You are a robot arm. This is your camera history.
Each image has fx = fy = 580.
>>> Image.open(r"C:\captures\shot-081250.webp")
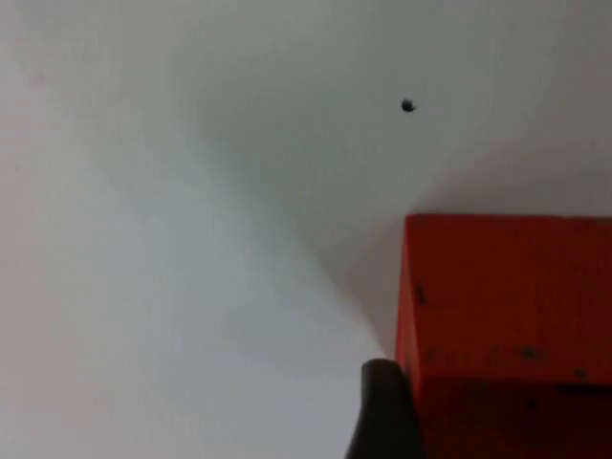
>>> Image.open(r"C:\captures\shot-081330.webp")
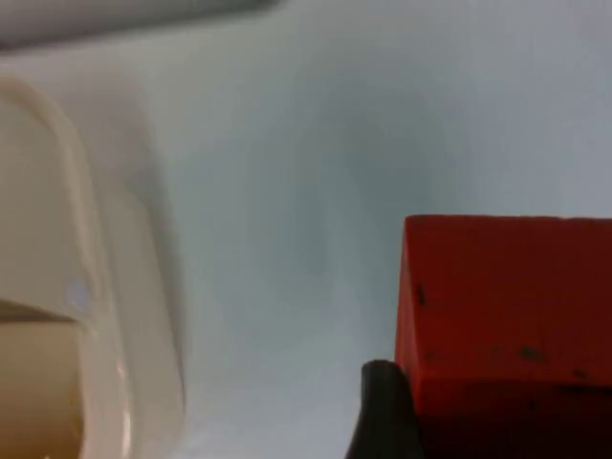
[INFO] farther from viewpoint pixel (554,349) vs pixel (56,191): Pixel (56,191)
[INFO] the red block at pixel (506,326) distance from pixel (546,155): 348mm
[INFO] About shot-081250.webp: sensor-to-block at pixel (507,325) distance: 106mm
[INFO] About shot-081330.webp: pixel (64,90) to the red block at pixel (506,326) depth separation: 377mm
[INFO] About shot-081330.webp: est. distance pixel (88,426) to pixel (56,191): 118mm
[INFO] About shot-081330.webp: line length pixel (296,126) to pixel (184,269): 138mm
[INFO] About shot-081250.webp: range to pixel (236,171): 132mm
